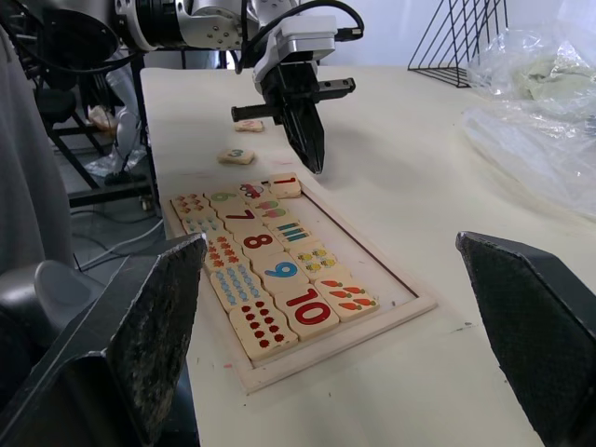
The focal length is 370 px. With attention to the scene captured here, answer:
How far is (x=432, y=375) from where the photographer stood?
0.185 m

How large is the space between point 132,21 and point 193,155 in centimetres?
14.4

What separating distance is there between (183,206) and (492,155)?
34.7 centimetres

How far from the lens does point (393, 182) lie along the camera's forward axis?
366mm

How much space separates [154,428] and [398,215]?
27.5 centimetres

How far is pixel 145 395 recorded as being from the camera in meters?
0.064

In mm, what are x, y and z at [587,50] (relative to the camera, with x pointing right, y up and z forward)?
(469, 271, 571)

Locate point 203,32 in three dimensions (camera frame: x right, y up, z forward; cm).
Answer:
(-9.6, 19.4, 37.1)

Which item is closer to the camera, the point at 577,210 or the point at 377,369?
the point at 377,369

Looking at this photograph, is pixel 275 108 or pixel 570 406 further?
pixel 275 108

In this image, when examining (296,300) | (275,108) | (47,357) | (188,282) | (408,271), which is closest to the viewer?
(47,357)

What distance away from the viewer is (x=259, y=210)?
11.84 inches

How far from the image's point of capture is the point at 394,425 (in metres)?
0.163

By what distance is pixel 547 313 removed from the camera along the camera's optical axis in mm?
66

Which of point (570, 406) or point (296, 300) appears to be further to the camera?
point (296, 300)

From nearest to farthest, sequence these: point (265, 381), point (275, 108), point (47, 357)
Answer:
point (47, 357), point (265, 381), point (275, 108)

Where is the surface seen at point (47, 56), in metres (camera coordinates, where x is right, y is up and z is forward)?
(-0.246, 0.162, 0.355)

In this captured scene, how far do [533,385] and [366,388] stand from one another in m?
0.118

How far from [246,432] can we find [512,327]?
0.127 m

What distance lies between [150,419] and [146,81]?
0.703 meters

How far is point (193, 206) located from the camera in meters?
0.303

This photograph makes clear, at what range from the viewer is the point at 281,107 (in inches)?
14.16

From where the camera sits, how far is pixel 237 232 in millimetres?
274
